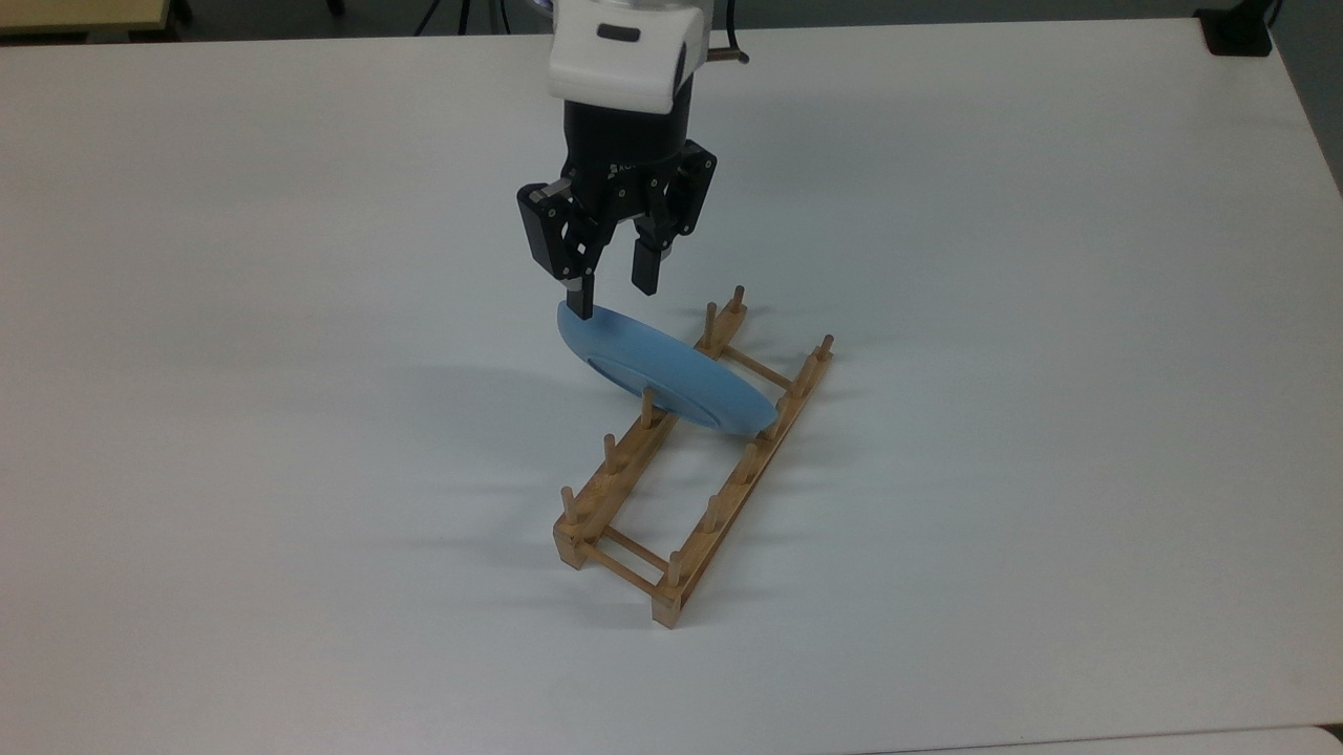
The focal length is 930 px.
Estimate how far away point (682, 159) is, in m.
0.610
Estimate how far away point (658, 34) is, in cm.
46.8
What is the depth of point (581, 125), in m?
0.536
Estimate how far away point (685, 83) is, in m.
0.530
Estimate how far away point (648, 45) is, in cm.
46.2
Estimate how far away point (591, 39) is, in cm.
46.2
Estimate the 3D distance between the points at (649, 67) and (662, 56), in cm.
1.1
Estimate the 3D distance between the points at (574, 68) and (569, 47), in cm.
1.1
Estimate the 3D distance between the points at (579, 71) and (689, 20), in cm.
6.7
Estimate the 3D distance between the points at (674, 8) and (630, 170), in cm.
11.7
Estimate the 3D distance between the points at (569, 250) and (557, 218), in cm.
4.6
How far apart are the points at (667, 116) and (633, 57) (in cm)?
7.7
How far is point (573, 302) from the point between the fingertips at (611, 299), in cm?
4.1
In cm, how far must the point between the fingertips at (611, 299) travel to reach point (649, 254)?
4.2
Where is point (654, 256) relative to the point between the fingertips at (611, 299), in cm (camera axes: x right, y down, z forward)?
3.0, -2.8, -1.4
